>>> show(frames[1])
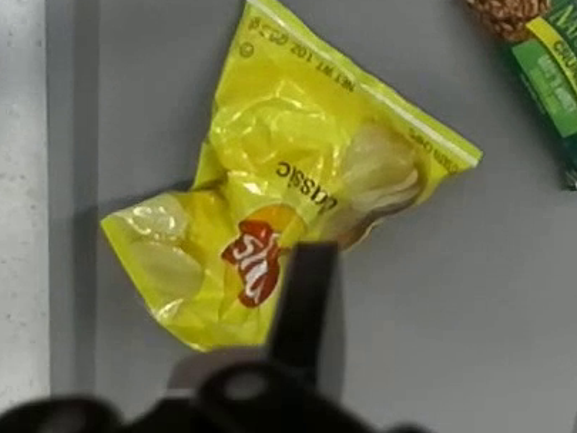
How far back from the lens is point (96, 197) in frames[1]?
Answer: That's 523mm.
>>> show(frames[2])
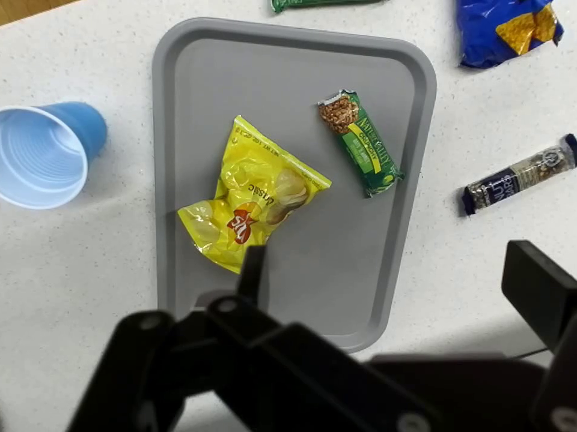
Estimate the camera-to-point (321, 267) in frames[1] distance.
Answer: 149mm, roughly.
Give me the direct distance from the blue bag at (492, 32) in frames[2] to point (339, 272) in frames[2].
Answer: That's roughly 328mm.
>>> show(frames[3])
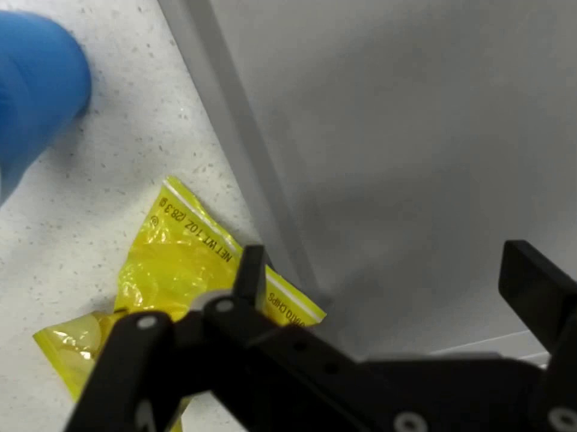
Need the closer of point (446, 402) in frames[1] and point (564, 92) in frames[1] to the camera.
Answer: Point (564, 92) in frames[1] is closer to the camera.
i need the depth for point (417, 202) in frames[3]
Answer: Roughly 267mm from the viewpoint.
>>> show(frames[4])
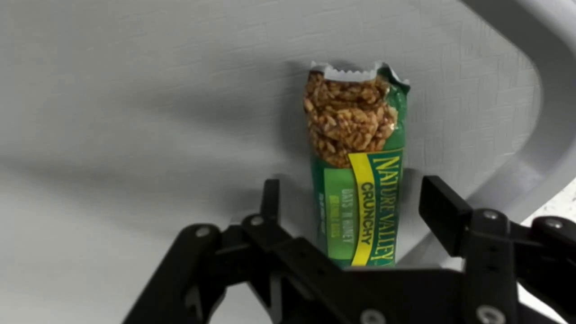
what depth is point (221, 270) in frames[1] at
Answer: Point (221, 270) in frames[1] sits about 478mm away.
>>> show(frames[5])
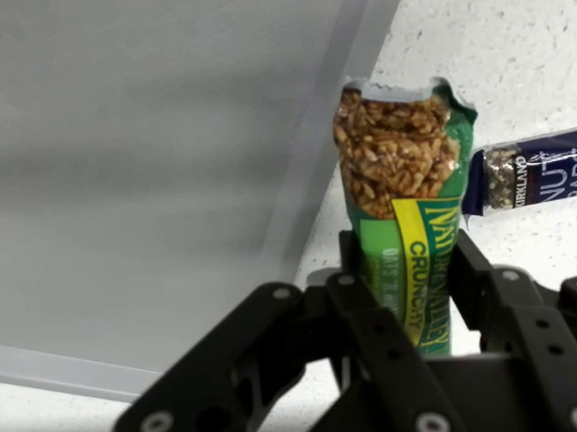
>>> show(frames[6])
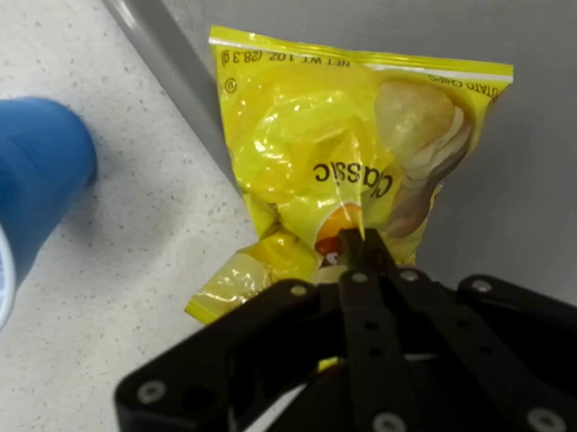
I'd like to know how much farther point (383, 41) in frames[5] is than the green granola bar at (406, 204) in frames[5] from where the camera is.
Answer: Point (383, 41) in frames[5] sits 37mm further back.
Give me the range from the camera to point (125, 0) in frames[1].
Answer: 476mm, roughly.
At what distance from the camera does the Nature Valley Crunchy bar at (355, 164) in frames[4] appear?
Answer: Somewhere near 144mm.
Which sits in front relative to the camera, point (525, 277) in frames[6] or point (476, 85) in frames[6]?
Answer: Point (476, 85) in frames[6] is nearer the lens.
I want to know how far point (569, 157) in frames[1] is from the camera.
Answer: Looks like 483mm.
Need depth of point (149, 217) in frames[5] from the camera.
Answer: Point (149, 217) in frames[5] sits about 250mm away.
